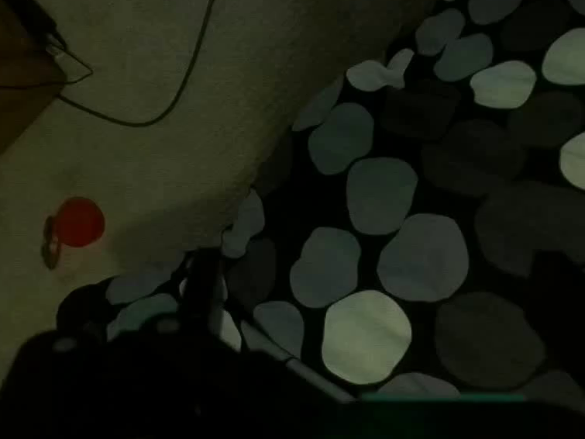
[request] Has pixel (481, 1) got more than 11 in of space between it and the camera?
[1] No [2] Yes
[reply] 2
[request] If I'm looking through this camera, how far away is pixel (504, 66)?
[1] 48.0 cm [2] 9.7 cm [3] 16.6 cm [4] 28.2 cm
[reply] 1
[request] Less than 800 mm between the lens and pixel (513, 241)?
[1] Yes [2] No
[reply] 1
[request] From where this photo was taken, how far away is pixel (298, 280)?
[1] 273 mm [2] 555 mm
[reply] 2
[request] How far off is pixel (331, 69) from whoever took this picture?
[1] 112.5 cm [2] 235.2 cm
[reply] 1
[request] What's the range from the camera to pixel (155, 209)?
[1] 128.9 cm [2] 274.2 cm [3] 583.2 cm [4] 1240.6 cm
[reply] 1
